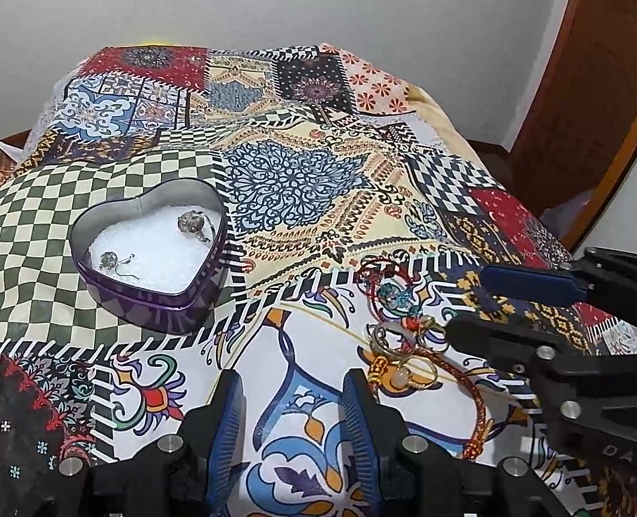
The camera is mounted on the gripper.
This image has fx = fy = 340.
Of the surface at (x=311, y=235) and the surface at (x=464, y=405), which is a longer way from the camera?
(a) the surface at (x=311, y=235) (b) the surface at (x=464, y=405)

(a)

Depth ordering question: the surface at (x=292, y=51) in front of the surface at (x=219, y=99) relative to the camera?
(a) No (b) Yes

(a)

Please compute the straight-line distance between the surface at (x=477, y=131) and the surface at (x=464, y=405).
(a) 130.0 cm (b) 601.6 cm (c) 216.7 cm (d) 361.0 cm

(c)

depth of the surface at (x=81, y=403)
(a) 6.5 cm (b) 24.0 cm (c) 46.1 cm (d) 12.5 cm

(d)

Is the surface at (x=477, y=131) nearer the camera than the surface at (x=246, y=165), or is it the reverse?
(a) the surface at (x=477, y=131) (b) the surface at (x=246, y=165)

(b)

